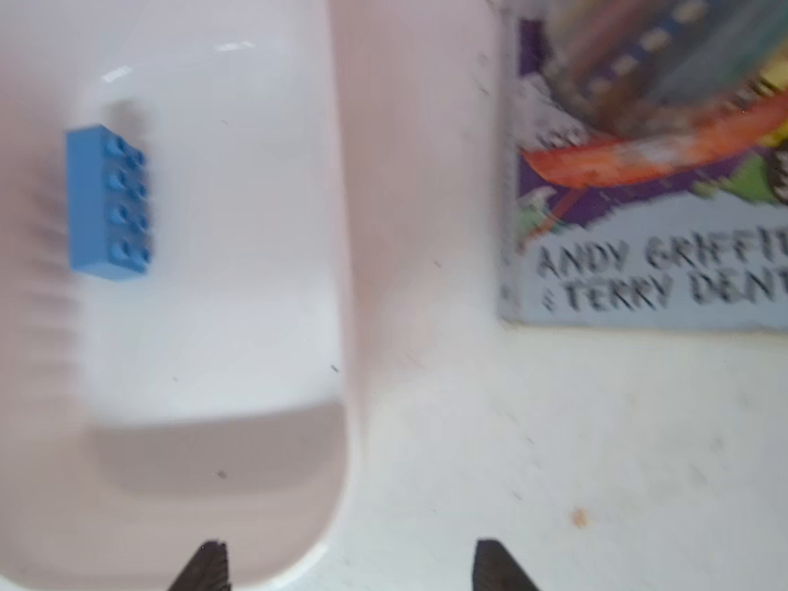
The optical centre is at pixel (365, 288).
Question: Describe the book's position with the gripper's fingertips as the reference point: three values x, y, z in cm, camera axes x right, y down, z forward.
Answer: (14.0, -7.0, 9.2)

